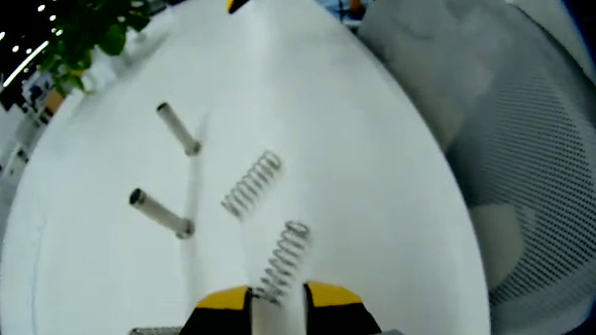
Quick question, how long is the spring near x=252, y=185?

~0.057 meters

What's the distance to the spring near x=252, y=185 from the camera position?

~0.162 meters

